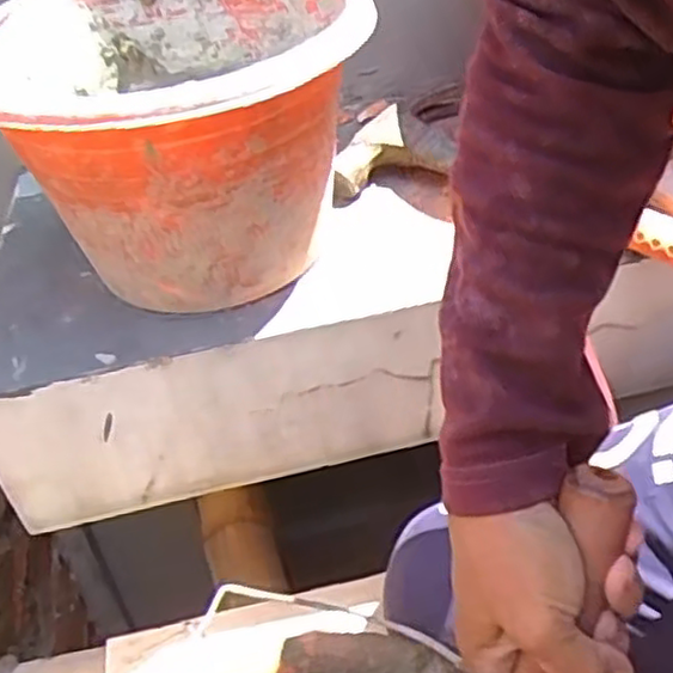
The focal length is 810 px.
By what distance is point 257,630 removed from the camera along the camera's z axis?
0.630 meters

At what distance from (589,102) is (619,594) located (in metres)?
0.207

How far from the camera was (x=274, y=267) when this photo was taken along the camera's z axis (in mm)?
494

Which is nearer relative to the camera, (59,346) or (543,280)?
(543,280)

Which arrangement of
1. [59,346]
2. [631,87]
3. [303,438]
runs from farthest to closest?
[303,438] > [59,346] > [631,87]

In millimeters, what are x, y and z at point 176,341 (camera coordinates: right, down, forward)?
(-96, 3, 487)

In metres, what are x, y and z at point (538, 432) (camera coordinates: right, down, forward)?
(0.088, 0.041, 0.354)

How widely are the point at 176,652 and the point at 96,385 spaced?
0.816 ft

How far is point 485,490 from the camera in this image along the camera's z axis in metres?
0.348

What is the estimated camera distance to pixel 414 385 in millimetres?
538

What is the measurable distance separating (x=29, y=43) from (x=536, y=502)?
0.404 m

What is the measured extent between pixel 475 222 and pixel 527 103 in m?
0.056

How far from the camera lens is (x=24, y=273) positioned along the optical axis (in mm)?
555

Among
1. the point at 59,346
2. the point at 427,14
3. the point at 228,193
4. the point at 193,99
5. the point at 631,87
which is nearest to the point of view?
the point at 631,87

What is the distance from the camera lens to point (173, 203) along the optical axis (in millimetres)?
430

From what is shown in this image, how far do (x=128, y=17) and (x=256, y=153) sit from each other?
191 mm

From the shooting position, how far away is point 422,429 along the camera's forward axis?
0.565 m

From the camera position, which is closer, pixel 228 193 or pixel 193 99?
pixel 193 99

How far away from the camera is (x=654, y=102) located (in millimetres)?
331

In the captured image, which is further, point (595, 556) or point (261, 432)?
point (261, 432)

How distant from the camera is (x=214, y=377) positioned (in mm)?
494

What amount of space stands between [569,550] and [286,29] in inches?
14.97

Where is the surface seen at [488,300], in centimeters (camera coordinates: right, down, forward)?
(6.4, -1.5, 34.2)
